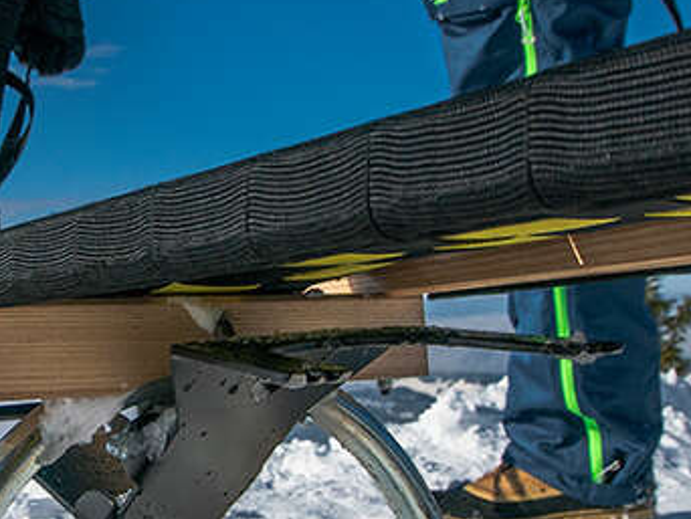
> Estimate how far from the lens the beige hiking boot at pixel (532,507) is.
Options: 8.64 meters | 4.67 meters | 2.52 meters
2.52 meters
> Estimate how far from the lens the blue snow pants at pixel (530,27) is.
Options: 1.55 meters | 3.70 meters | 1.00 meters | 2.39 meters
2.39 meters
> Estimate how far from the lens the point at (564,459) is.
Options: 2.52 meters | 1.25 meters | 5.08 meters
2.52 meters
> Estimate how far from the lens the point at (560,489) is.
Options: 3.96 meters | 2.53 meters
2.53 meters
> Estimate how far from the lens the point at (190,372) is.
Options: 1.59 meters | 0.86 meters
1.59 meters
